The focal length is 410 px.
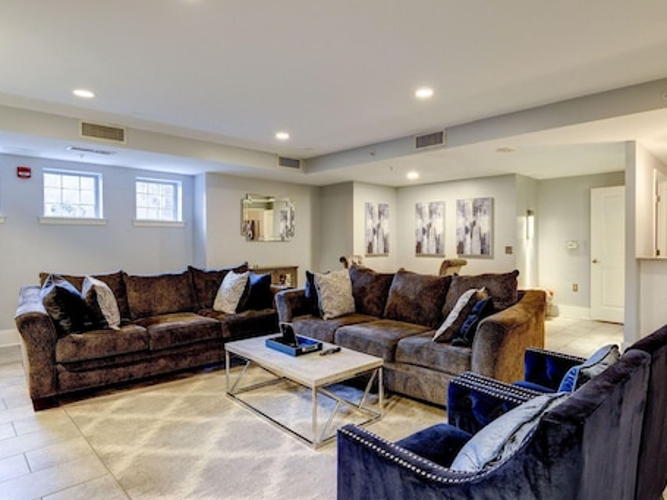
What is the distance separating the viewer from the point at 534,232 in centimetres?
679

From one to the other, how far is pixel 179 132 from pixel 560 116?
13.8 feet

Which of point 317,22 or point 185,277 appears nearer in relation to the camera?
point 317,22

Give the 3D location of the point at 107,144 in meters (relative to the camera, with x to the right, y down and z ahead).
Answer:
(-2.45, -1.17, 4.76)

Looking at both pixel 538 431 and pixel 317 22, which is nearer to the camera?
pixel 538 431

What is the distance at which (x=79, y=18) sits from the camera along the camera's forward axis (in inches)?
100

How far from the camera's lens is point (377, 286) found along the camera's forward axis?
436 centimetres

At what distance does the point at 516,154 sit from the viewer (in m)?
4.89

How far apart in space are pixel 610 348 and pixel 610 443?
0.74 m

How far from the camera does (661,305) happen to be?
412 cm

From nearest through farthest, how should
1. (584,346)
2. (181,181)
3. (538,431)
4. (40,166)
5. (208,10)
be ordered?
(538,431) < (208,10) < (584,346) < (40,166) < (181,181)

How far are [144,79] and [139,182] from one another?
3.21m

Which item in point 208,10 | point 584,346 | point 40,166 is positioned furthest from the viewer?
point 40,166

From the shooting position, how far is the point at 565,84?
10.7 feet

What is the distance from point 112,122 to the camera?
4691 mm

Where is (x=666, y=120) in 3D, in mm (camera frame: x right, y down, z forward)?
(2963, -1148, 3383)

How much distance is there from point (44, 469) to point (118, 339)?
1.32m

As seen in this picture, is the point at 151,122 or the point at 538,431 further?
the point at 151,122

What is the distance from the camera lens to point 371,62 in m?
2.98

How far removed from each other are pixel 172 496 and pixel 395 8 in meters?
2.85

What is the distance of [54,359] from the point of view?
3.45m

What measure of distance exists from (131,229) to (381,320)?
4.12m

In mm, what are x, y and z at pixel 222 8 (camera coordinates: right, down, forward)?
(-614, -1364, 2365)
